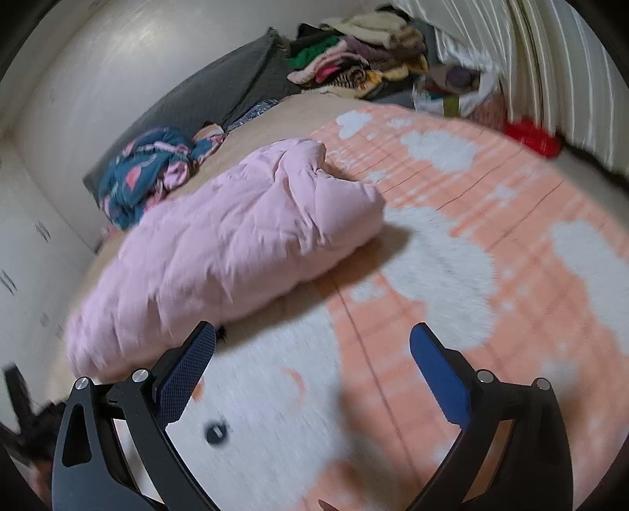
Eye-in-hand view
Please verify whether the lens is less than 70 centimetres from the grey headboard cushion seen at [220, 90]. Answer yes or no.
no
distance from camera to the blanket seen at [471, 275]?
16.4 centimetres
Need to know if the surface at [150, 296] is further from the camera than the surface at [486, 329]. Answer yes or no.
yes
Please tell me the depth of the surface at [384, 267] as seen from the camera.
21.0 centimetres
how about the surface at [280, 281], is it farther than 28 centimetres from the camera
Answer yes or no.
no
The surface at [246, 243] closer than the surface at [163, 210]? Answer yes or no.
yes
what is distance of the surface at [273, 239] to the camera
18.5 centimetres
